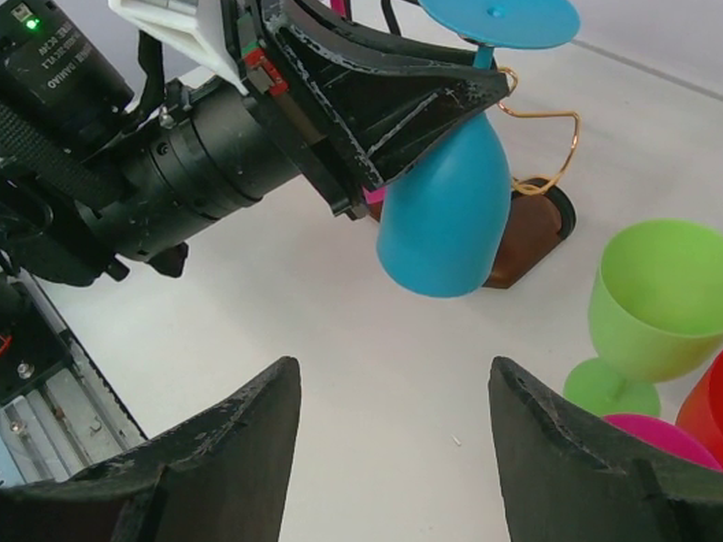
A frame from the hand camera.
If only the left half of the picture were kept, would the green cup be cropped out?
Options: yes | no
yes
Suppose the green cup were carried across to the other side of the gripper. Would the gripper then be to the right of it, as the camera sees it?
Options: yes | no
yes
